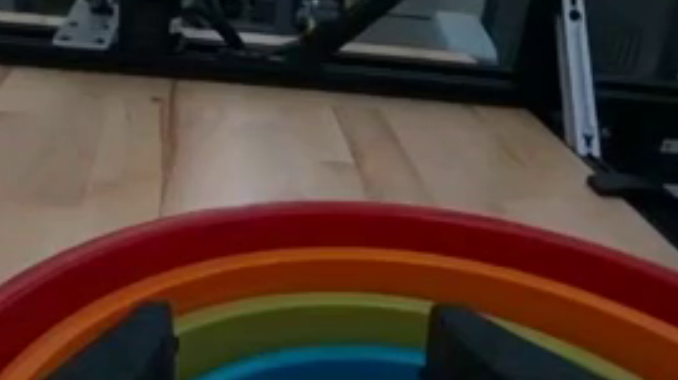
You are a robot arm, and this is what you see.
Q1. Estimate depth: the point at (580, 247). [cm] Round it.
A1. 27 cm

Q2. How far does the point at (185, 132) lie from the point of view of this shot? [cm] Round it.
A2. 62 cm

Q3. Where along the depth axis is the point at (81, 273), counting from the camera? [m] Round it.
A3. 0.22 m

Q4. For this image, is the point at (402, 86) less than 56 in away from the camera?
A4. yes

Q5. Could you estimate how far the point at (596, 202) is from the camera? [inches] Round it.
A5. 24 in

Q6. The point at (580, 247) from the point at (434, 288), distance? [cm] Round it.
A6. 5 cm

